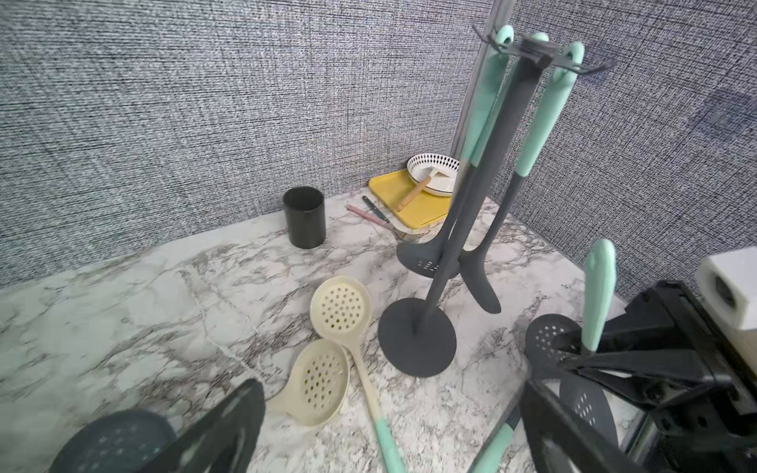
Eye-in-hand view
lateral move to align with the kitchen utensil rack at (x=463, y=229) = 8.7 centimeters to the right
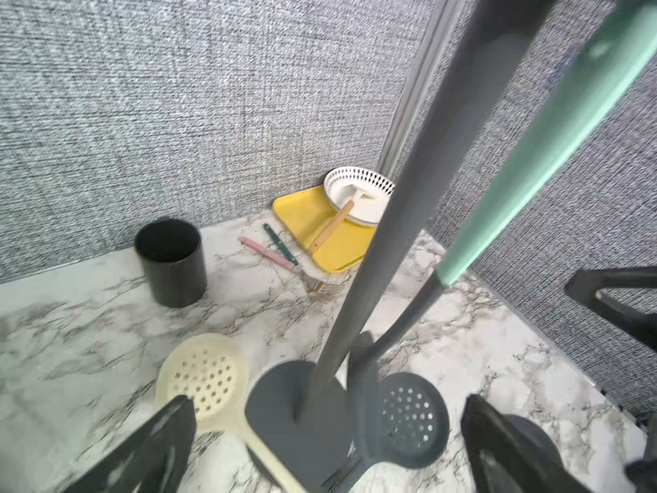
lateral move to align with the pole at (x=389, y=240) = 3.0 centimeters to the right
